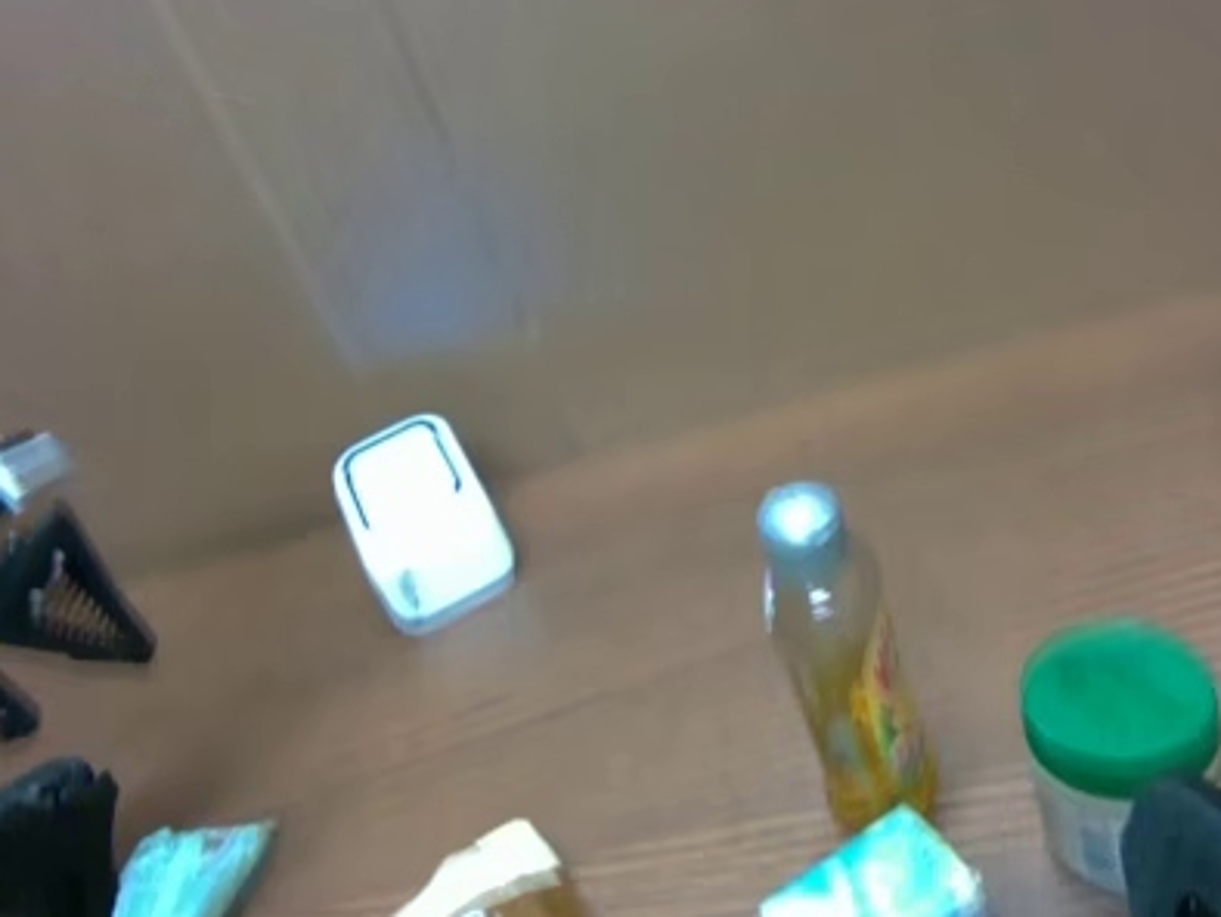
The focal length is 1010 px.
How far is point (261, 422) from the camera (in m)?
0.804
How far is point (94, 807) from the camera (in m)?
0.092
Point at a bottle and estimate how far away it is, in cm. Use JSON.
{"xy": [822, 577], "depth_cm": 37.4}
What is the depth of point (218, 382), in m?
0.787
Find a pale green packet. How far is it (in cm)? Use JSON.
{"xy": [190, 872], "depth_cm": 52.2}
